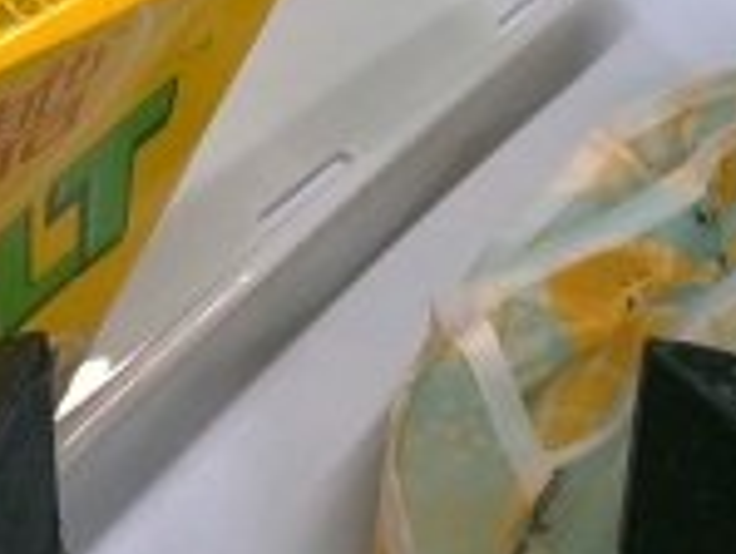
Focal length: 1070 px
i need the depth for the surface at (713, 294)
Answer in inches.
7.3 in

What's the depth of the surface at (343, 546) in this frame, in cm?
19.9 cm

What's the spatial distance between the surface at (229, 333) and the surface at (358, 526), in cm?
4.6 cm

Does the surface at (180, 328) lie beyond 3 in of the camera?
Yes

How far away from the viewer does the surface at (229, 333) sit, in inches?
8.4 in

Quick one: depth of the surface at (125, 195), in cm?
13.5 cm

